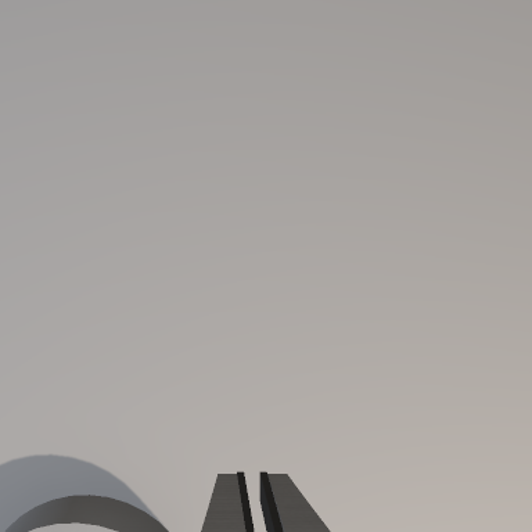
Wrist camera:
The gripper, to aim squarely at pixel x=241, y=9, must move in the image up.
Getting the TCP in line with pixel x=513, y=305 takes 13 centimeters right and 3 centimeters up.
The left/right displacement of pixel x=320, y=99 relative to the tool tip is 4 centimeters right.
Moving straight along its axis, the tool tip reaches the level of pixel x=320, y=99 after 13 centimeters.
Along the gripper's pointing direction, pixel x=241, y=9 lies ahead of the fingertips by 13 centimeters.
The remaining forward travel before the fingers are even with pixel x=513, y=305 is 13 centimeters.
